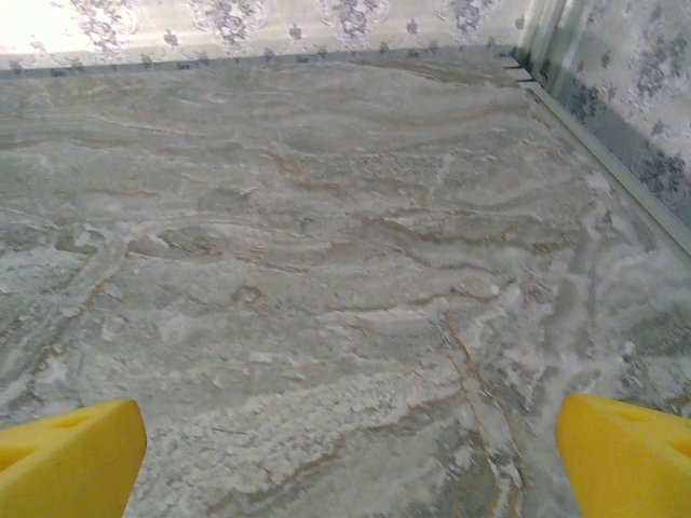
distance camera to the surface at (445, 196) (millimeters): 263
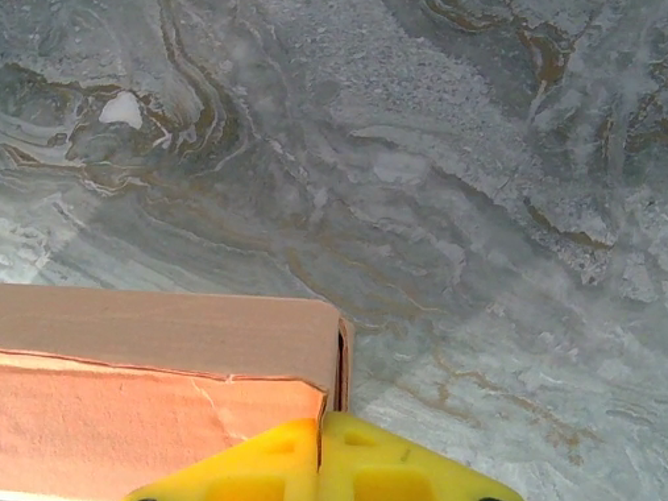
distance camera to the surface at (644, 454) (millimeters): 200
